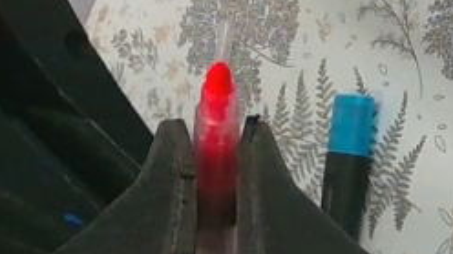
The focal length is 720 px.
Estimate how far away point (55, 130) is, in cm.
17.0
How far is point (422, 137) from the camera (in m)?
0.36
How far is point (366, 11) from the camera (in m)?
0.42
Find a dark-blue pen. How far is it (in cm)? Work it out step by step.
Pixel: (351, 123)
Endpoints: (325, 162), (370, 168)
Size in pixels = √((370 - 325)² + (168 - 162)²) = 45 px
Physical size ≈ 2.4 cm
Distance from the camera = focal length × physical size / size in pixels = 720 × 2.4 / 45 = 38.4 cm
